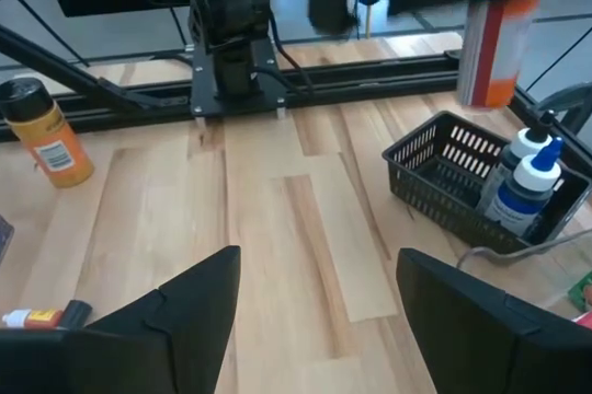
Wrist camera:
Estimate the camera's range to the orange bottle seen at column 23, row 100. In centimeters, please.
around 32.7 cm
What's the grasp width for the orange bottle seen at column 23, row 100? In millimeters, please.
around 47 mm
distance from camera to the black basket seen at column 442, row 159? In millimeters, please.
around 402 mm
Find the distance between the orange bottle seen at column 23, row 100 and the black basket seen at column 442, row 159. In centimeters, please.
around 42.9 cm
